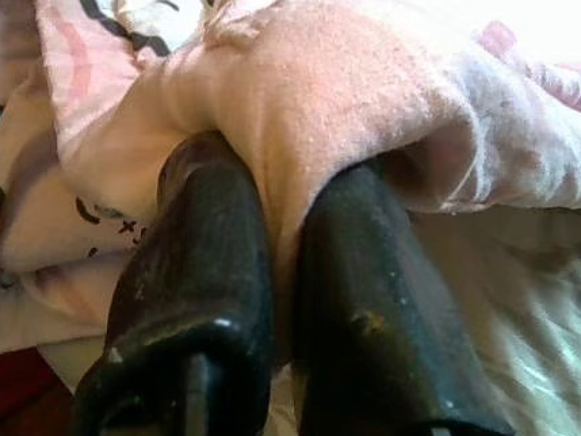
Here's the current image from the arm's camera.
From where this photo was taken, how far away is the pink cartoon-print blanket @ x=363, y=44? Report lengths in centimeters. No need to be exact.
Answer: 7 centimeters
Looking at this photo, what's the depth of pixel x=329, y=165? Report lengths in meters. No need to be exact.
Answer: 0.06 meters
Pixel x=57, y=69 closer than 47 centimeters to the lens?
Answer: yes
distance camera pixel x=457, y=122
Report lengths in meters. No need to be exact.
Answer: 0.07 meters
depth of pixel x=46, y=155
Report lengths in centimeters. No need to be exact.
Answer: 23 centimeters
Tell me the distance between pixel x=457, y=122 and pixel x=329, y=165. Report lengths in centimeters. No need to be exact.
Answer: 2 centimeters
